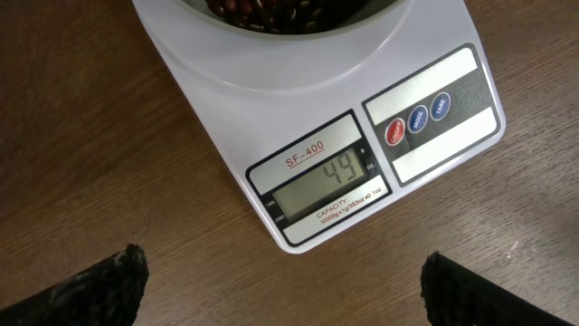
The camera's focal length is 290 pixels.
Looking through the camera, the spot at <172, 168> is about 18.0cm away.
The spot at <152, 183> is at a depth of 18.1cm.
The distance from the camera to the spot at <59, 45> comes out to 16.9cm.
